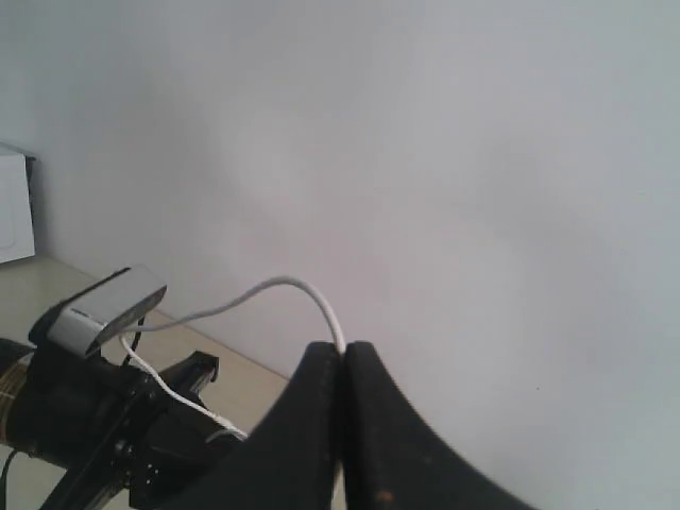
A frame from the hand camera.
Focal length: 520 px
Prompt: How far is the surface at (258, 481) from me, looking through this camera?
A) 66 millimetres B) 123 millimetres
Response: A) 66 millimetres

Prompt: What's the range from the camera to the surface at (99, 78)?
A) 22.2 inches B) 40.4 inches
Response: B) 40.4 inches

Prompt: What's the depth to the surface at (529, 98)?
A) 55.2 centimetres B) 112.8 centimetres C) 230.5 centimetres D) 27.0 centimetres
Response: A) 55.2 centimetres

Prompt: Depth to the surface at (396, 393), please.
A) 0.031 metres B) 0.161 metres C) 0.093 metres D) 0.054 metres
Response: C) 0.093 metres

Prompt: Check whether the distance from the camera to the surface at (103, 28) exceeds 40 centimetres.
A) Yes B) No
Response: A) Yes

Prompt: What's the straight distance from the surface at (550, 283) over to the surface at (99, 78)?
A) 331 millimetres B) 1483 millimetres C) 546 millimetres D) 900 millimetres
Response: D) 900 millimetres

